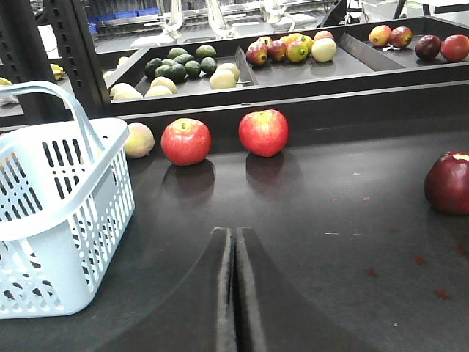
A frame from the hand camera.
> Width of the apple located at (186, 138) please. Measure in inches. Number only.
3.8
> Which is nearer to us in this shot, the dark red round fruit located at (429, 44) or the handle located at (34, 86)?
handle
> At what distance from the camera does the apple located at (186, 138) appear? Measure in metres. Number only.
0.685
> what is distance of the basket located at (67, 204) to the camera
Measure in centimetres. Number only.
35.7
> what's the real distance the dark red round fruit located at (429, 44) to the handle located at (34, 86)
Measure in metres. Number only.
1.149
